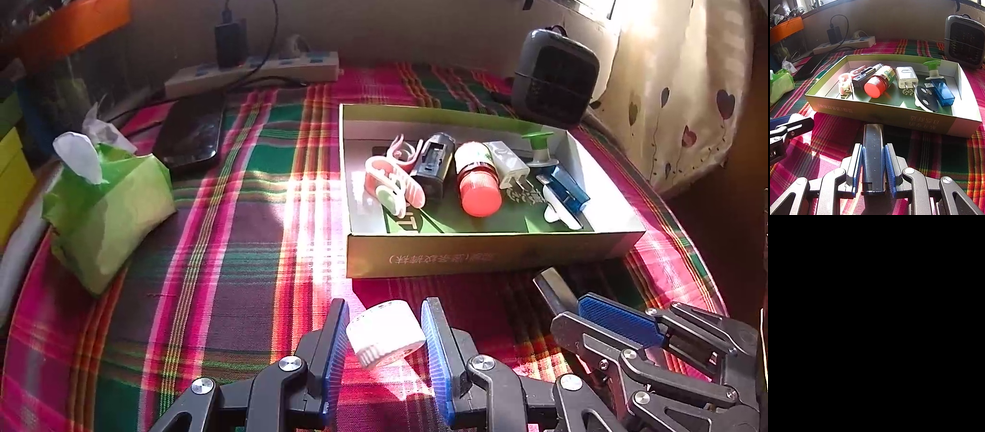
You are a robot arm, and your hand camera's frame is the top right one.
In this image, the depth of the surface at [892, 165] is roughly 3.2 inches.
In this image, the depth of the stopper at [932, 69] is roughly 7.6 inches.
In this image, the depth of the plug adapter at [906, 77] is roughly 7.6 inches.
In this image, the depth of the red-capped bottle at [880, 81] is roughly 7.0 inches.
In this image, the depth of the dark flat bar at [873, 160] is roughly 4.0 inches.
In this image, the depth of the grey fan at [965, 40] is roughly 8.4 inches.
